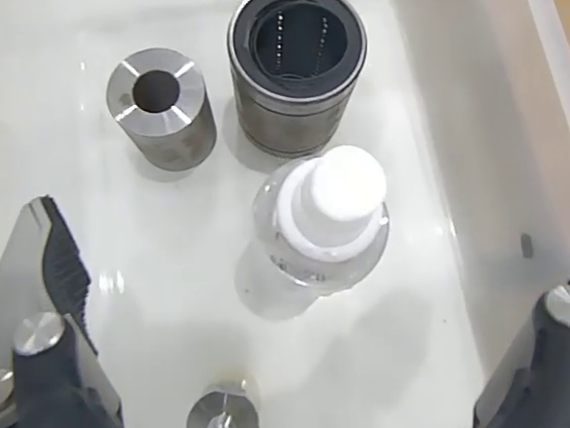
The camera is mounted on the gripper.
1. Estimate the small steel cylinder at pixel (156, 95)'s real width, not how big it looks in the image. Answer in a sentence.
To fit around the small steel cylinder at pixel (156, 95), the fingers should spread 3.5 cm.
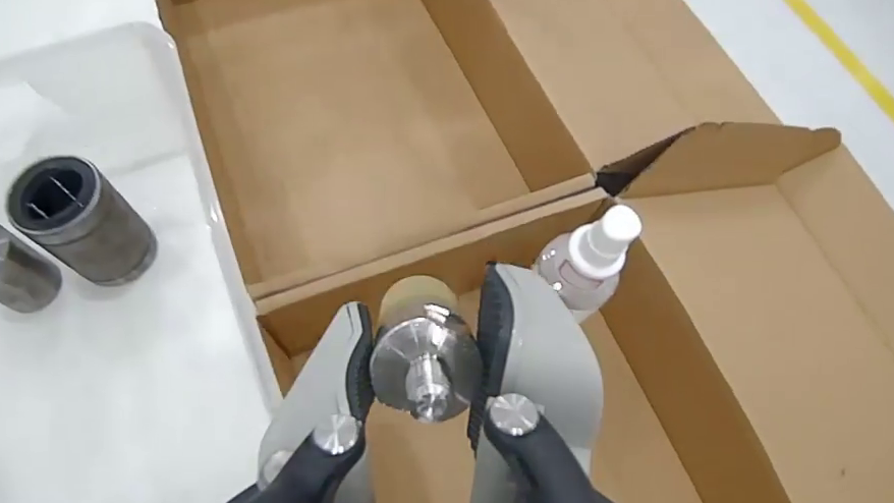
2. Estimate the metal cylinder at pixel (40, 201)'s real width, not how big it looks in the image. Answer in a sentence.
To fit around the metal cylinder at pixel (40, 201), the fingers should spread 5.1 cm.
